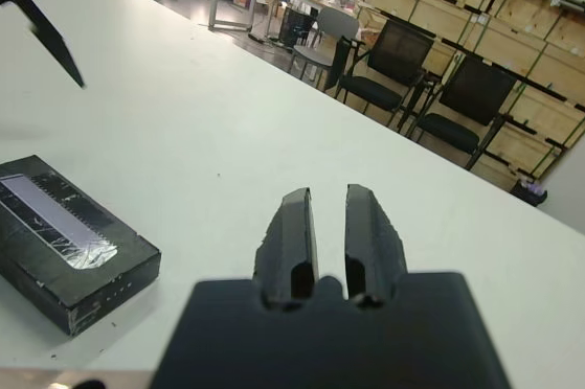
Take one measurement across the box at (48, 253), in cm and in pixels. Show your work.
Real size ≈ 6.4 cm
Opposite edges: (19, 291), (91, 198)
Size in the image = √((91 − 19)² + (291 − 198)²) = 118 px
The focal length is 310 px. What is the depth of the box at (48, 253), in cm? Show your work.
Depth = focal length × real size / size in the image = 310 × 6.4 / 118 = 16.8 cm
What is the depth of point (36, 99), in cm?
29.8
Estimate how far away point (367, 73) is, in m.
2.80
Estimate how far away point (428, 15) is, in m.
2.81
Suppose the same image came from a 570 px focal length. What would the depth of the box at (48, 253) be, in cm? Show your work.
Depth = focal length × real size / size in the image = 570 × 6.4 / 118 = 30.9 cm
